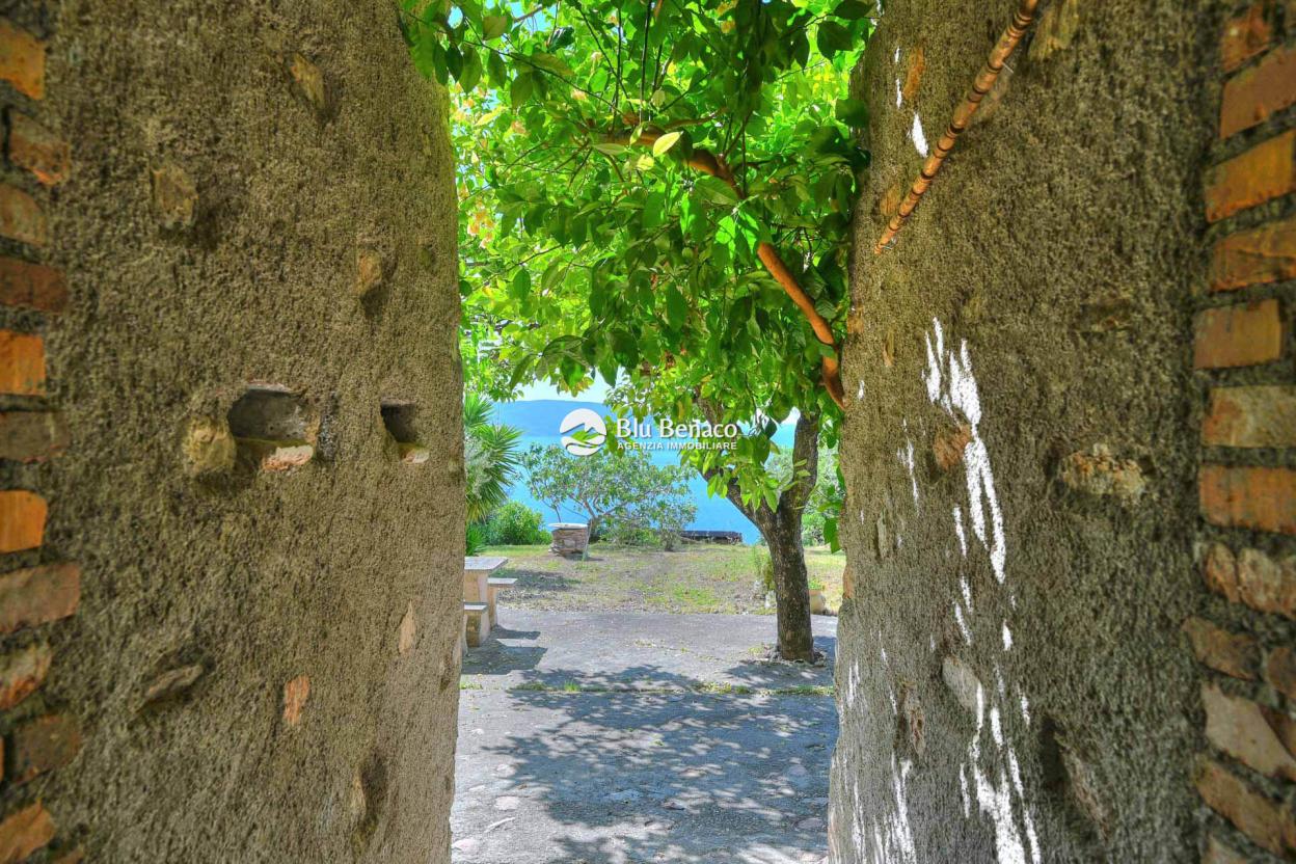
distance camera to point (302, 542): 2.11 m.
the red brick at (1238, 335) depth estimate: 1.59 m.
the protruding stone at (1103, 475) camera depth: 1.76 m.
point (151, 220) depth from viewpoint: 1.82 m.
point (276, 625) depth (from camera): 2.05 m.
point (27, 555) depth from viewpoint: 1.69 m.
